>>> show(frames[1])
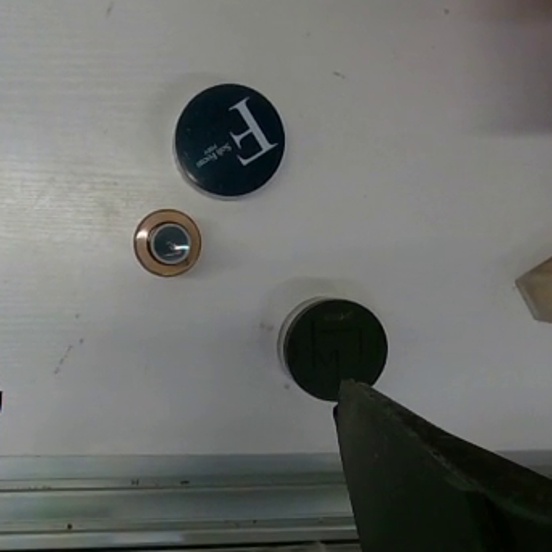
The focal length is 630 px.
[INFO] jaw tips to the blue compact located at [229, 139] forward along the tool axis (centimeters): 23
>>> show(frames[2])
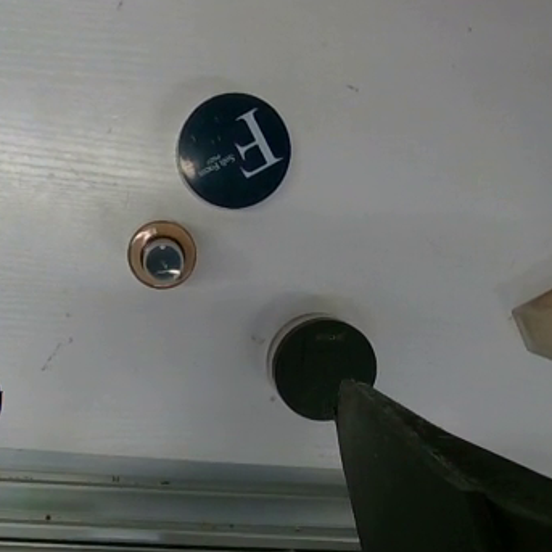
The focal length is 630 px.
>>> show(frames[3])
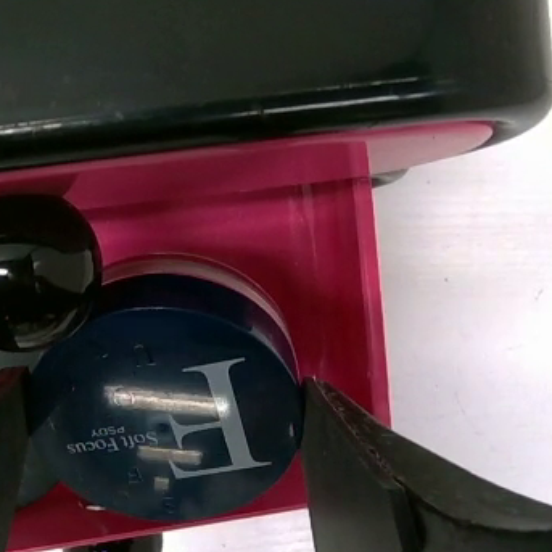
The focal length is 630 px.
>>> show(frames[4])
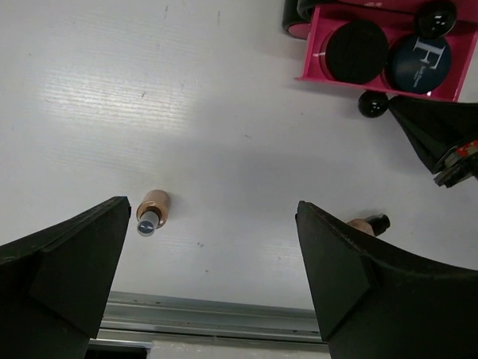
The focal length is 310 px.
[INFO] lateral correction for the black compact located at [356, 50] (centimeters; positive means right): 14
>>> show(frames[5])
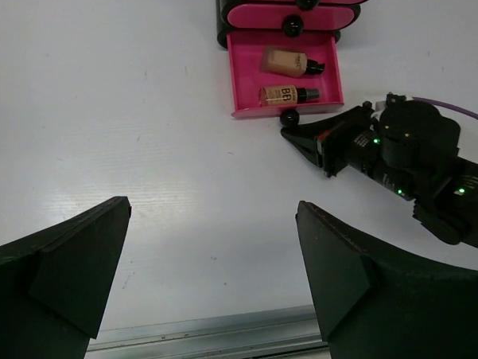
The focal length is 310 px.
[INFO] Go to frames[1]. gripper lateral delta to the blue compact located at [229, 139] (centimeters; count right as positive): 3
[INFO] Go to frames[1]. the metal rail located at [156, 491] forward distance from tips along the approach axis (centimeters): 9
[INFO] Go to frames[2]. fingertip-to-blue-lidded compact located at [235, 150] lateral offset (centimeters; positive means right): 3
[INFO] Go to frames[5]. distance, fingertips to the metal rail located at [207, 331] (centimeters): 37
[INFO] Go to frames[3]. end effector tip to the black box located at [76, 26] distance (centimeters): 9
